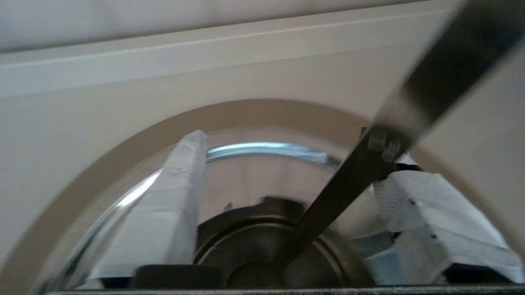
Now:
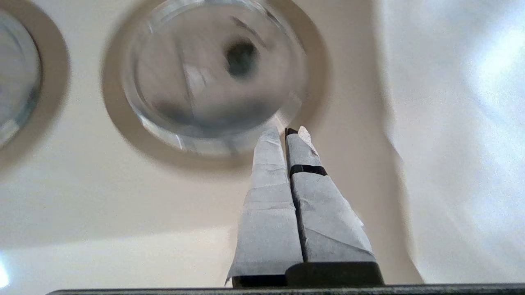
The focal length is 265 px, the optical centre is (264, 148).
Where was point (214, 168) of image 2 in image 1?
out of view
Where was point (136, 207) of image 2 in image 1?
out of view
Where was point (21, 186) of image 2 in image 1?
out of view
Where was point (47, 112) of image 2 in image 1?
out of view
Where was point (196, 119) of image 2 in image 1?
out of view
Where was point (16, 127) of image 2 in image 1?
out of view
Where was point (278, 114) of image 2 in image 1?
out of view
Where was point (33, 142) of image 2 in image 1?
out of view
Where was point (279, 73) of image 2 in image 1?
out of view
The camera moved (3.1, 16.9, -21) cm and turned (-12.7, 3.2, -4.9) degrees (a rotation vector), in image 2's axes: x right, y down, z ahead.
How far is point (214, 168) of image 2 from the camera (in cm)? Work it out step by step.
Match in image 1: out of view, so can't triangulate
Estimated depth ≈ 33.2 cm
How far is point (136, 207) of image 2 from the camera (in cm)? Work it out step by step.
Match in image 1: out of view, so can't triangulate
Estimated depth ≈ 31.5 cm
